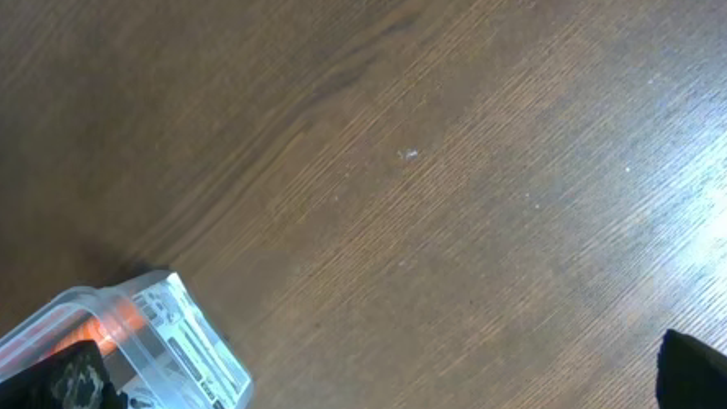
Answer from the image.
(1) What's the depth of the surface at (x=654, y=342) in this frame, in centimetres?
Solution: Approximately 34.4cm
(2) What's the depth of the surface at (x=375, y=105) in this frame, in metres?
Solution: Approximately 0.345m
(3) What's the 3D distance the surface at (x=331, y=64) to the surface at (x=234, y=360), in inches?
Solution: Approximately 8.2in
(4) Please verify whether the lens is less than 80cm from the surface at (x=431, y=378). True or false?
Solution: True
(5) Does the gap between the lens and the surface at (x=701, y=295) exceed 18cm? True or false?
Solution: True
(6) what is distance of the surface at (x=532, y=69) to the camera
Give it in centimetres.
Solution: Approximately 33.1cm
